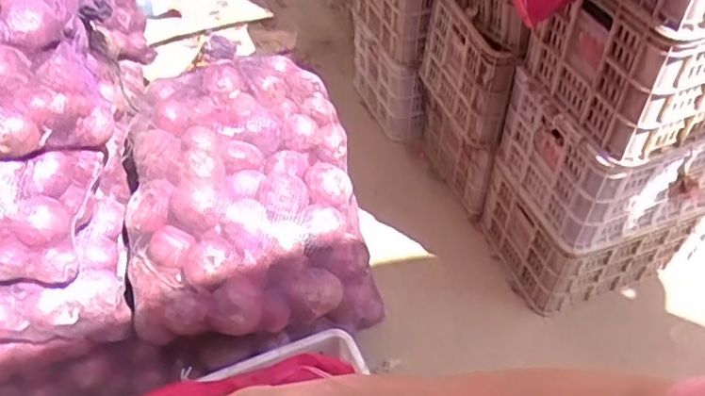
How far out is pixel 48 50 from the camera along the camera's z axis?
1.077 meters

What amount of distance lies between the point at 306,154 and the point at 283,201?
12.9 centimetres

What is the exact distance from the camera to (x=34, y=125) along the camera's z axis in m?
1.019

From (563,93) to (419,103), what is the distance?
608 millimetres

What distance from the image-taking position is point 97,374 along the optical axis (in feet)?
4.386

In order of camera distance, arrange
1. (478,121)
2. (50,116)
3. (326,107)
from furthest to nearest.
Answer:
1. (478,121)
2. (326,107)
3. (50,116)

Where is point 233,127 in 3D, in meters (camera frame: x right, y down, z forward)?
(-0.236, -0.139, 1.261)

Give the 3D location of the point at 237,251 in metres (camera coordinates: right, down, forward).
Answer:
(-0.209, 0.097, 1.156)

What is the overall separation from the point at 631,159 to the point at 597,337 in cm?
53.6

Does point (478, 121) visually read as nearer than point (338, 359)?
No

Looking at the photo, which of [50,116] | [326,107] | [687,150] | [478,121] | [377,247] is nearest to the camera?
[50,116]

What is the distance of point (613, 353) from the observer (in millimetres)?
1455

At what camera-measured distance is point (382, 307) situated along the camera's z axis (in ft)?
5.132

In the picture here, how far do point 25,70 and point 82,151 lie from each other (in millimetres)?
163

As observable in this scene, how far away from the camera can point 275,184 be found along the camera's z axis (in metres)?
1.187

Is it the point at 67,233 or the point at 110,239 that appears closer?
the point at 67,233

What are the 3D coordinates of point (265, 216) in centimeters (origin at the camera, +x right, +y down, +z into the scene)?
(-16.0, 3.4, 116.9)

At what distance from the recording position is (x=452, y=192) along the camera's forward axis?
1773 mm

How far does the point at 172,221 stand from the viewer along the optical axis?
46.16 inches

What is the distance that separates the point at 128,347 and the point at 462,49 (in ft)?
3.075

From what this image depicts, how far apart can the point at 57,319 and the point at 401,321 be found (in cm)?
76.1

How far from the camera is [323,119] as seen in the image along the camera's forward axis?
1285 millimetres

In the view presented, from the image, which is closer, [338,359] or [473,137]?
[338,359]
